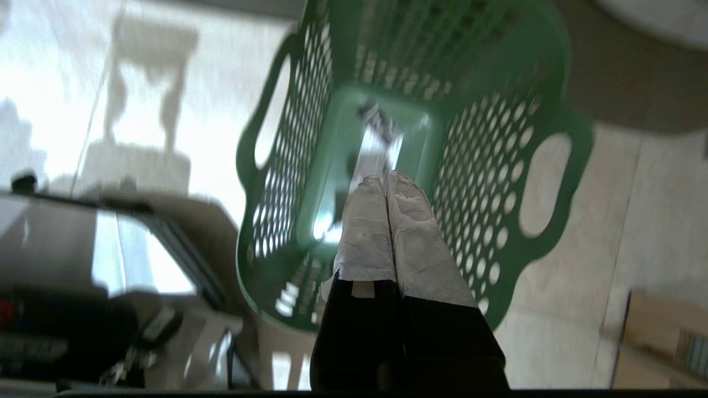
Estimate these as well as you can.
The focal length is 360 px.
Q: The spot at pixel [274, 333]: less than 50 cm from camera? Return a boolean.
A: false
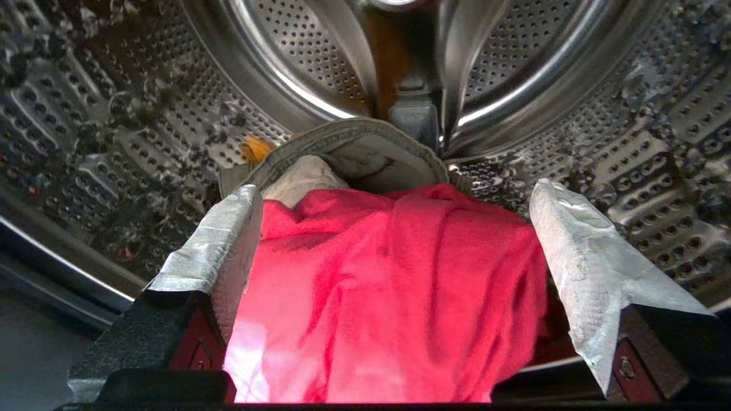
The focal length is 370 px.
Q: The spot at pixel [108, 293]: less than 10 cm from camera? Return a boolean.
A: false
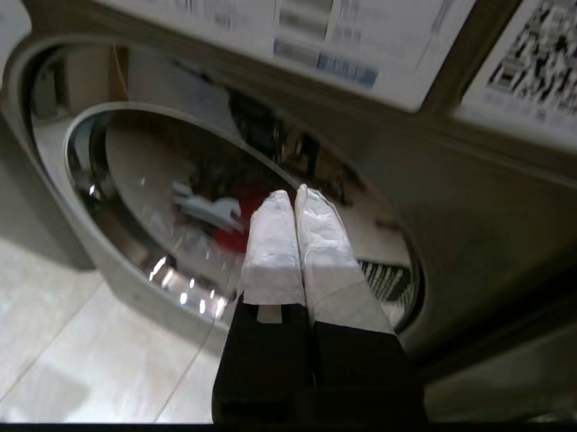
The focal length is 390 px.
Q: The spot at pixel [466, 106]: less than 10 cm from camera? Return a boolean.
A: false
